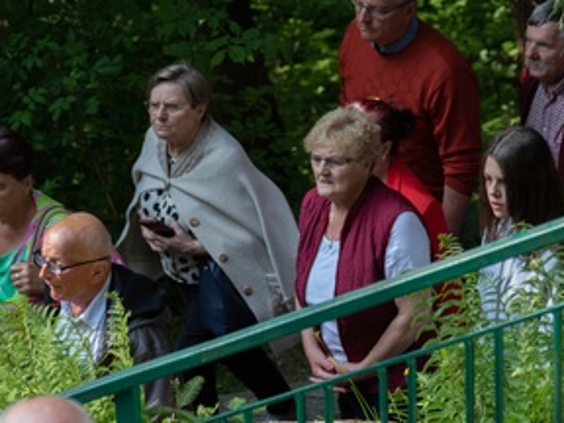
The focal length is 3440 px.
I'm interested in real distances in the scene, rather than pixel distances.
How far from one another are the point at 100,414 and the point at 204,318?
143 inches

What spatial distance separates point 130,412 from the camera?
823cm

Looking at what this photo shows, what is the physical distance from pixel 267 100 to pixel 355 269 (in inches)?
226

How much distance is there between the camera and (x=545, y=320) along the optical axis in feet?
28.0

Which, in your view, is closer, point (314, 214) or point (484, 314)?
point (484, 314)

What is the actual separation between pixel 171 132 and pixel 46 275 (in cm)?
171

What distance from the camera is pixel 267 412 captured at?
12780 mm

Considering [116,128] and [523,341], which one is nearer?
[523,341]

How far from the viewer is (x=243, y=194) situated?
12374mm

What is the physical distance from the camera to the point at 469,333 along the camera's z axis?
317 inches

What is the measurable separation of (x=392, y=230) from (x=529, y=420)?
2706 millimetres

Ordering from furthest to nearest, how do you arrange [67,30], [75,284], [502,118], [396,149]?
[502,118] → [67,30] → [396,149] → [75,284]

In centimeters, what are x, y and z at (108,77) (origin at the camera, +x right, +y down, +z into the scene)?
(-76, -59, 1516)

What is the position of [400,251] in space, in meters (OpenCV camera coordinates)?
(0.38, 0.13, 11.01)

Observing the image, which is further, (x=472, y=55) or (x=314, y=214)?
(x=472, y=55)

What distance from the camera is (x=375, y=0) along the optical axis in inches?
509

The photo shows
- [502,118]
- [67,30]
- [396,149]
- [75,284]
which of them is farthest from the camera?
[502,118]

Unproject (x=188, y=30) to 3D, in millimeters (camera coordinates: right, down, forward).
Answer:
(-402, -782, 14832)

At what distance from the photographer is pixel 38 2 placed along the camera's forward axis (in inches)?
619

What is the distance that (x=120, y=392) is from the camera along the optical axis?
820cm

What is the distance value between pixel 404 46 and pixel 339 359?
2.16m

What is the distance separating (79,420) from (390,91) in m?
7.08

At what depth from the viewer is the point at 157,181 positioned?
12593mm
